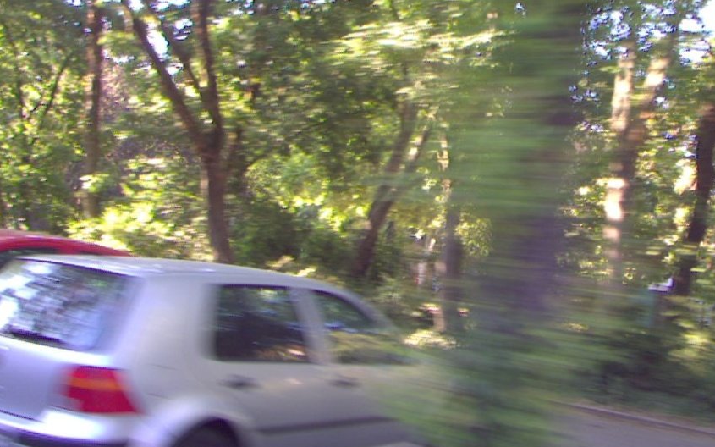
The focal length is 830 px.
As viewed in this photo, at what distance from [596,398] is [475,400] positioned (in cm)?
827

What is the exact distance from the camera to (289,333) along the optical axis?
4962 mm

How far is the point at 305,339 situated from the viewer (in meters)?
5.18

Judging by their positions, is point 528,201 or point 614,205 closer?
point 528,201

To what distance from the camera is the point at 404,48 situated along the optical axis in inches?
95.6

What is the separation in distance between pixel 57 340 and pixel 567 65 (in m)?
2.77

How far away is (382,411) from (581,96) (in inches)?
128

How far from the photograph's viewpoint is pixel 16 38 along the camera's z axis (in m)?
25.3

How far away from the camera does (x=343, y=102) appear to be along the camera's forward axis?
1999cm

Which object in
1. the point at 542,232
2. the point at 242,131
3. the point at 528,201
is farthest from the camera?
the point at 242,131

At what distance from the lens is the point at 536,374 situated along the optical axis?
2669mm

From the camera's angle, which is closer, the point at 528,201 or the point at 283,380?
the point at 528,201

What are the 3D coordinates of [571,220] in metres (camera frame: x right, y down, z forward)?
(0.71, -0.01, 2.73)

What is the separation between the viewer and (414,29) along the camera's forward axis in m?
2.61

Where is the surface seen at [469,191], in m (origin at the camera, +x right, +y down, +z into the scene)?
(0.37, -0.10, 2.75)

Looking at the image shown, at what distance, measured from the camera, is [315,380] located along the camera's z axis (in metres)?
4.99

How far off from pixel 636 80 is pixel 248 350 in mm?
2735

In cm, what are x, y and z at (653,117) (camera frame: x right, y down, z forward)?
(82, -29, 229)

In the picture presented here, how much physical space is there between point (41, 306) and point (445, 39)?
3.23 meters

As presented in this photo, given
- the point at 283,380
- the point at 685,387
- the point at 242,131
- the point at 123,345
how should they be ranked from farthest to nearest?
the point at 242,131 > the point at 685,387 > the point at 283,380 > the point at 123,345

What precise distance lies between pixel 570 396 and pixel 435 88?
107 cm

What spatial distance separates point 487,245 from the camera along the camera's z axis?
2690mm

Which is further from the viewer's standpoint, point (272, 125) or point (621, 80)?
point (272, 125)
